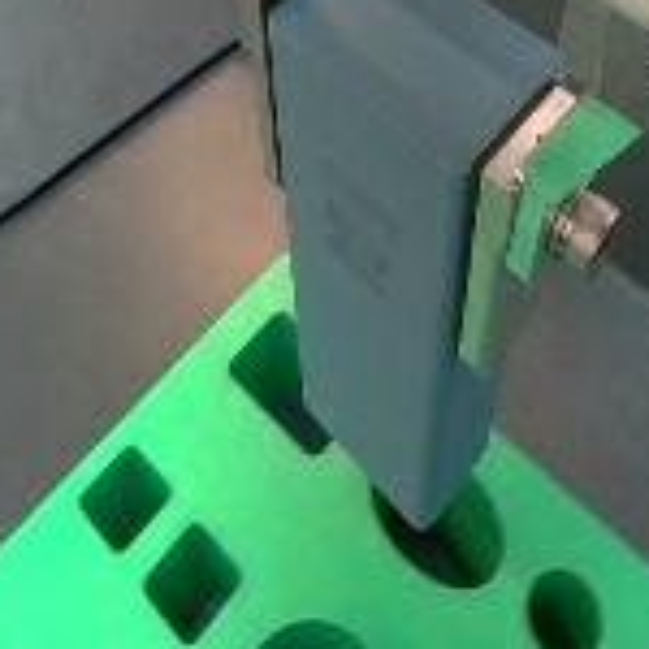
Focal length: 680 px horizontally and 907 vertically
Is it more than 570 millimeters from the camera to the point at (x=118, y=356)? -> No
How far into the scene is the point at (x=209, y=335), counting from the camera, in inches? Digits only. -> 11.5
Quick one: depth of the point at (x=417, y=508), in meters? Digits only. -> 0.178
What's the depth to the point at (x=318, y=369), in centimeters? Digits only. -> 18.3
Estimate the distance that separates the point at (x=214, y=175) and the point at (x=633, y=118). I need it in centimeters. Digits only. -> 34.3
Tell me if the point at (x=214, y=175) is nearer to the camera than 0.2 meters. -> No
